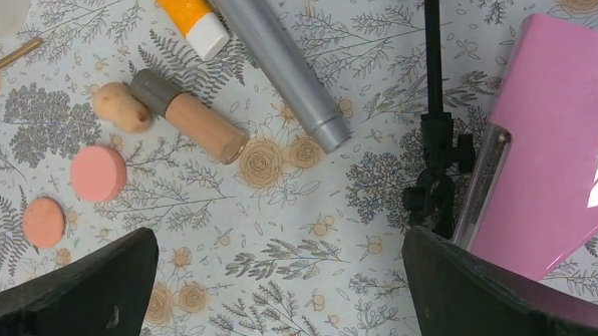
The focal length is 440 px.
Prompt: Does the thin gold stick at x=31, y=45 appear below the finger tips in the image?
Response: no

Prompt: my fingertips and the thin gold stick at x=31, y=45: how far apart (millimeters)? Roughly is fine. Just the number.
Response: 439

